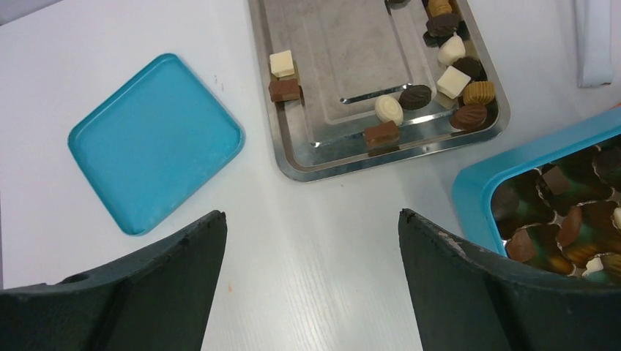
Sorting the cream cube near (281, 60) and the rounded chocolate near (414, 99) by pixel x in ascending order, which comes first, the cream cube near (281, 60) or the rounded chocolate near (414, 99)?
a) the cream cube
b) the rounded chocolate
a)
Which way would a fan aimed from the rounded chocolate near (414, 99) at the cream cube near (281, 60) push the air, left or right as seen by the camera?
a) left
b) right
a)
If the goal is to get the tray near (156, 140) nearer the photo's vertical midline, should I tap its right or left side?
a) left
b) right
a)
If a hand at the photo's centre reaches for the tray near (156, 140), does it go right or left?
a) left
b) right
a)
